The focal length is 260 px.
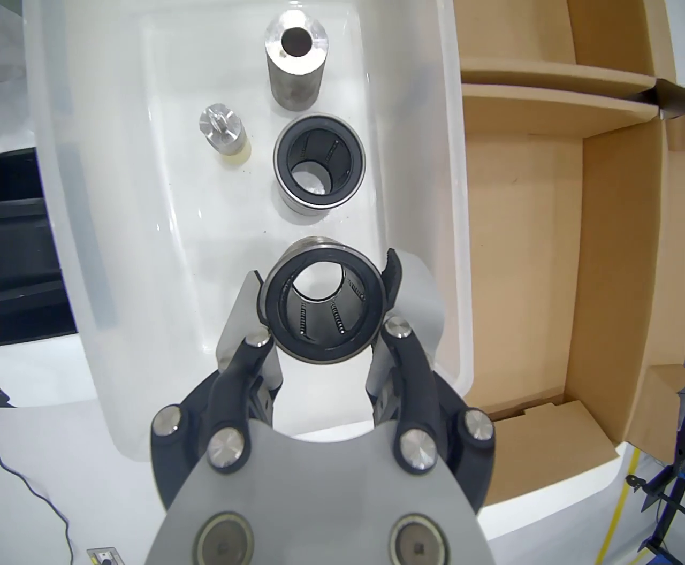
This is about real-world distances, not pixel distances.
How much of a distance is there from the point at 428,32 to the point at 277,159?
10.1 centimetres

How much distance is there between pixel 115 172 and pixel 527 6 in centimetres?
37.6

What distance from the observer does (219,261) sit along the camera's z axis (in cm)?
21.0

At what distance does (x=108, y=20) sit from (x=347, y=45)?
17.7cm

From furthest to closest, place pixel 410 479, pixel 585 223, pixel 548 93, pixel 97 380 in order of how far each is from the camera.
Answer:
pixel 585 223, pixel 548 93, pixel 97 380, pixel 410 479

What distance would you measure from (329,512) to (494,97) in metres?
0.212

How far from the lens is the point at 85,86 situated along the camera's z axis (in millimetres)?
132

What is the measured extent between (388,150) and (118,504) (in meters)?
0.832

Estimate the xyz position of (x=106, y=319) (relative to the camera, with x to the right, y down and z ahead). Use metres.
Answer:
(-0.125, 0.027, 0.136)

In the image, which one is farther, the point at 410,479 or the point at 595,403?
the point at 595,403

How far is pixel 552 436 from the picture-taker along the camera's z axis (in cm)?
24.5

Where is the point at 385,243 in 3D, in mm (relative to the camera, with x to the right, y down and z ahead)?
(44, -25, 226)

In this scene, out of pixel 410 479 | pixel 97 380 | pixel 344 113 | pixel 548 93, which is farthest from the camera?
pixel 344 113

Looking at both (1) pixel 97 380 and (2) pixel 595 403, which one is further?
(2) pixel 595 403

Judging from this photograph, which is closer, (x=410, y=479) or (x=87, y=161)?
(x=410, y=479)

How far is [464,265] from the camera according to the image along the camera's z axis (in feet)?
0.440

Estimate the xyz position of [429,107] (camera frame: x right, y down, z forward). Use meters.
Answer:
(0.051, -0.088, 0.133)

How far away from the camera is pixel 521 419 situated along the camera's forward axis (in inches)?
10.28

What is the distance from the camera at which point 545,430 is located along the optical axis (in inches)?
9.85

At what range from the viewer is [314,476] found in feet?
0.176

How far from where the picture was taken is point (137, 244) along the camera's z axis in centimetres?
18.6

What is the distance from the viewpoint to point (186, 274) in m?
0.207

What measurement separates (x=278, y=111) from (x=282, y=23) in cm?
5.9
